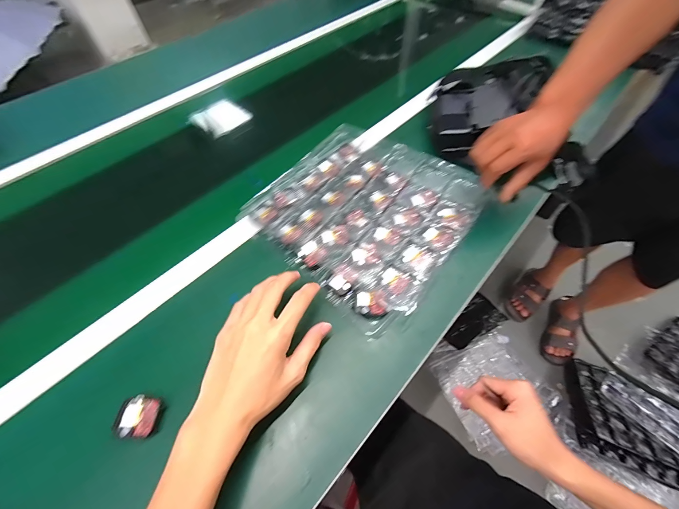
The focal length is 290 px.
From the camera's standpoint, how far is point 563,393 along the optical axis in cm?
93.4

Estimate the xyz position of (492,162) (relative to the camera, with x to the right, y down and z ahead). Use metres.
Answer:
(0.206, -0.124, 0.393)

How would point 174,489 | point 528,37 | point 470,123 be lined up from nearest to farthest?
point 174,489
point 470,123
point 528,37

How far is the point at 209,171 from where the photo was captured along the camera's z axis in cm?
249.7

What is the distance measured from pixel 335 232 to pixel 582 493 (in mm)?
420

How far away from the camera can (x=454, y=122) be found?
530 mm

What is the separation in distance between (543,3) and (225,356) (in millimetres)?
1165

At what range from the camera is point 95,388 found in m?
0.381

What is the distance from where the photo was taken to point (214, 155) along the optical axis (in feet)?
8.323

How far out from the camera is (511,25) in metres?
0.927

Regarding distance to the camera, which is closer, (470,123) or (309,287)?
(309,287)

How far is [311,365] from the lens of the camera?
35.1 centimetres

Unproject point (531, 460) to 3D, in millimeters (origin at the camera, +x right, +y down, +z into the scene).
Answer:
(225, 241, 343)

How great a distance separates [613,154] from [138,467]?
1.131 meters

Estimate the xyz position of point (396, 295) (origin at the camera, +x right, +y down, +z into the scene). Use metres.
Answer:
(0.073, 0.053, 0.376)

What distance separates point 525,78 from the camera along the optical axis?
50.0 cm

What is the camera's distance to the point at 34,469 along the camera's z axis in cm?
30.4

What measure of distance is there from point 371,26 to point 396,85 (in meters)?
0.239

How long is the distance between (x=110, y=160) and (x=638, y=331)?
2.065 m

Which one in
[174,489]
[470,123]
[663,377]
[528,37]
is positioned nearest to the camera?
[174,489]

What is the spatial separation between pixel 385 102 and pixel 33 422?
138.7 cm

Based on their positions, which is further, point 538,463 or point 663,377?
point 663,377

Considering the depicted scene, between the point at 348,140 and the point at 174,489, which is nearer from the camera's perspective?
the point at 174,489
